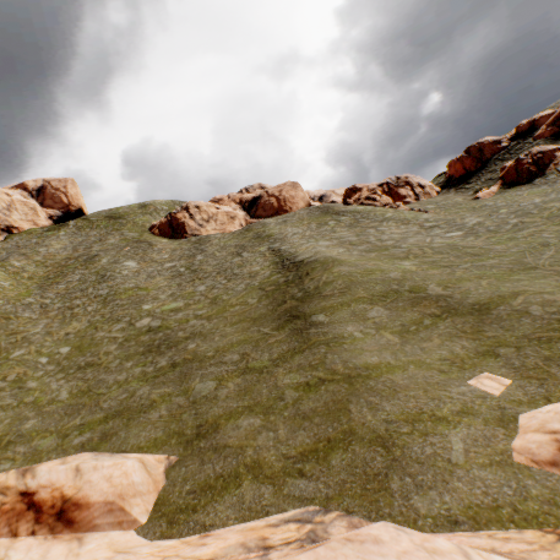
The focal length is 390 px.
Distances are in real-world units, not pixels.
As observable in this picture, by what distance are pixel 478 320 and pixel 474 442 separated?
732 cm

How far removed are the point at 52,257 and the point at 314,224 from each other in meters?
36.7

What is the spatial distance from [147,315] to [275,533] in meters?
23.4

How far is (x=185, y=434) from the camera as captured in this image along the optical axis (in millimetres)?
14053

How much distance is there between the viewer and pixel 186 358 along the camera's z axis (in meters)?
20.5

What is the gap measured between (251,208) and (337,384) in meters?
49.9

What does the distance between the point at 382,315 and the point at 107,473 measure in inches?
517

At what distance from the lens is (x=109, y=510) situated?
1030 cm

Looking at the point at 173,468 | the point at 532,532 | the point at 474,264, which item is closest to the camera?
the point at 532,532

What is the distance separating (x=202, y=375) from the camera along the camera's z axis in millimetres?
18149

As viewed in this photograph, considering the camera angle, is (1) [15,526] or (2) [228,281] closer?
(1) [15,526]

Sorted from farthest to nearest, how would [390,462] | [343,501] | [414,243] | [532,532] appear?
[414,243] > [390,462] > [343,501] > [532,532]

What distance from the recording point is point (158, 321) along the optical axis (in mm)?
27351

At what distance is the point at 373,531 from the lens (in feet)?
12.1

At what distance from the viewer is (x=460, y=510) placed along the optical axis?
8.51 metres

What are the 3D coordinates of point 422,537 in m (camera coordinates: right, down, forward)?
(1.28, 2.37, 3.80)

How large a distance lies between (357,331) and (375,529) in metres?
14.3

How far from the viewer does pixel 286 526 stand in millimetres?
8534

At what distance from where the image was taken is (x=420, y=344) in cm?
1581

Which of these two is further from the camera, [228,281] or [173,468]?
[228,281]

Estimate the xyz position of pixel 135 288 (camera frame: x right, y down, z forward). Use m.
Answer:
(-13.73, 0.82, 35.77)

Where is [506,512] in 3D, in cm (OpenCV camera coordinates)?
(441, 459, 833)

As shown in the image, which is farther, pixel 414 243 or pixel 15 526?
pixel 414 243
